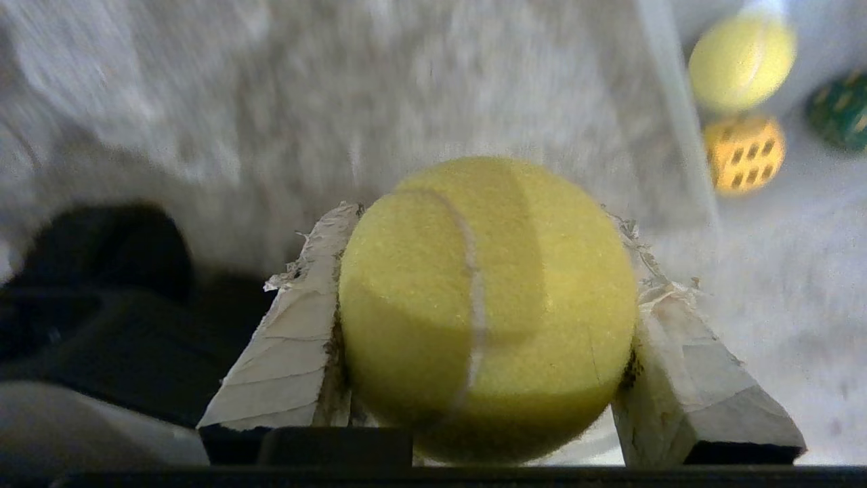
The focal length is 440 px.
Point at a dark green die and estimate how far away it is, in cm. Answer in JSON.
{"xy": [840, 112], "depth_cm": 34.1}
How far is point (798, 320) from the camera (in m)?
0.50
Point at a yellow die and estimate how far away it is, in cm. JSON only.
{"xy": [744, 154], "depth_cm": 34.4}
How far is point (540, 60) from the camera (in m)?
0.36
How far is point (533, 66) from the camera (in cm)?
36.2
